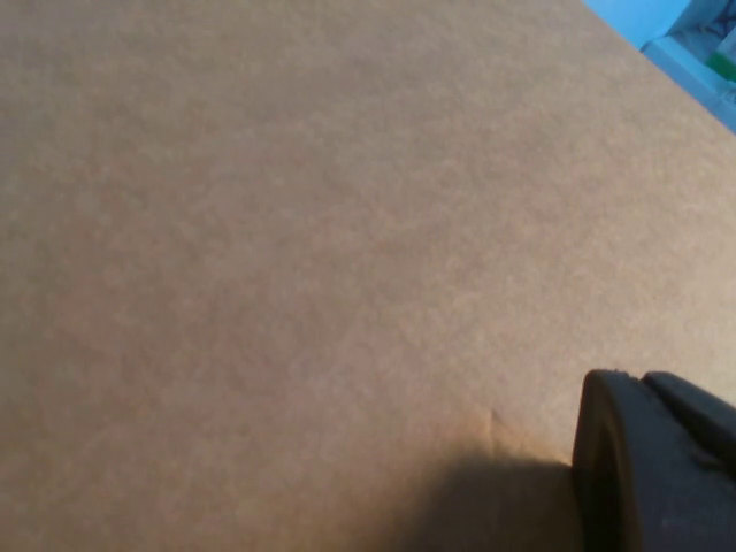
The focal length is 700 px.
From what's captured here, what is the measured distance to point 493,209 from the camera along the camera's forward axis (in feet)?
0.55

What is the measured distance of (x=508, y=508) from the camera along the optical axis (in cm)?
12.3

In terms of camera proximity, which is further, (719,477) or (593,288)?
(593,288)

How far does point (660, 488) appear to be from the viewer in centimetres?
8.3

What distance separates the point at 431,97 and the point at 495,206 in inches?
1.49

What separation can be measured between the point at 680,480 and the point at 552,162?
0.12 metres

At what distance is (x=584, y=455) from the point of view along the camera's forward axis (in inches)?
4.49

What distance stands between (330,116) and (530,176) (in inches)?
2.09

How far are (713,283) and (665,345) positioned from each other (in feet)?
0.10

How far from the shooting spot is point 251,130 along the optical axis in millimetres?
158

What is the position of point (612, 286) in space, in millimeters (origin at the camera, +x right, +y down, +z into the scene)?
(57, 1, 165)

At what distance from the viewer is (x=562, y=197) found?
0.18 m

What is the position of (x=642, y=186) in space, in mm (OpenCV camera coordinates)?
(75, -26, 194)

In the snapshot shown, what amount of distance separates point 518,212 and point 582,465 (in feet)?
0.24

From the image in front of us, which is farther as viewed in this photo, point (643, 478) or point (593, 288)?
point (593, 288)

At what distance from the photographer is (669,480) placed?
0.08 metres

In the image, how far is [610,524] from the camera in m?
0.10

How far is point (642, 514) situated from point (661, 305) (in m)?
0.10

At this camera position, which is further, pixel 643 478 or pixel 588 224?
pixel 588 224

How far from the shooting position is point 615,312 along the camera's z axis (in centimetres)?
16.0

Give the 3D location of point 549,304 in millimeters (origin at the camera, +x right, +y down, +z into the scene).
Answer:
(40, 5, 157)
